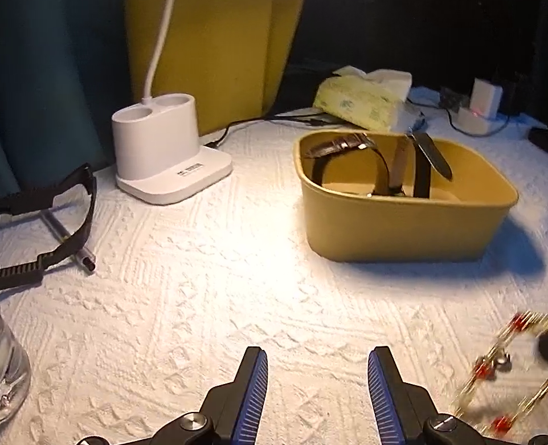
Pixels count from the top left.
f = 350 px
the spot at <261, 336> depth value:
0.18 m
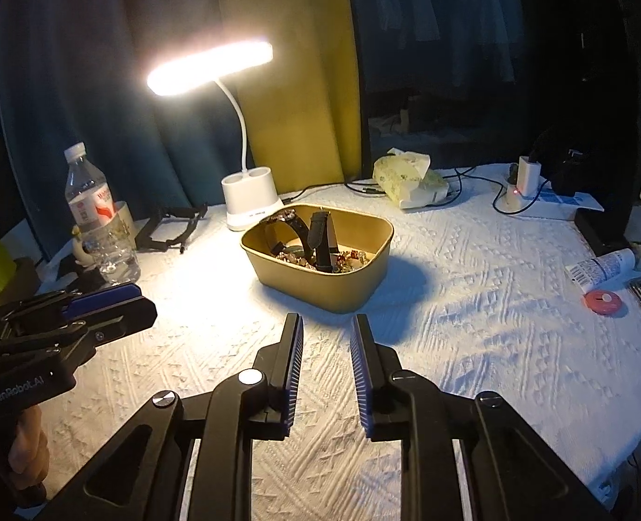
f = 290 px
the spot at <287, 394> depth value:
0.07 m
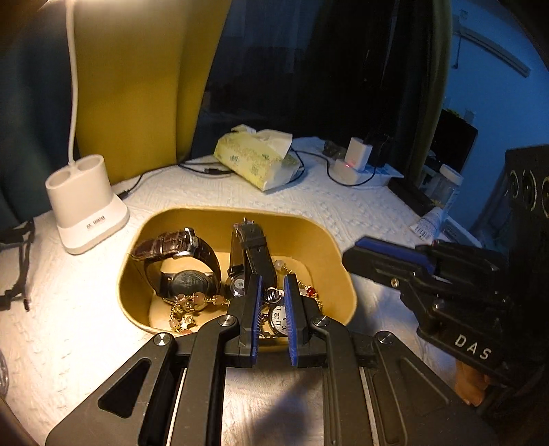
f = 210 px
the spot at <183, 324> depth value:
0.14 m
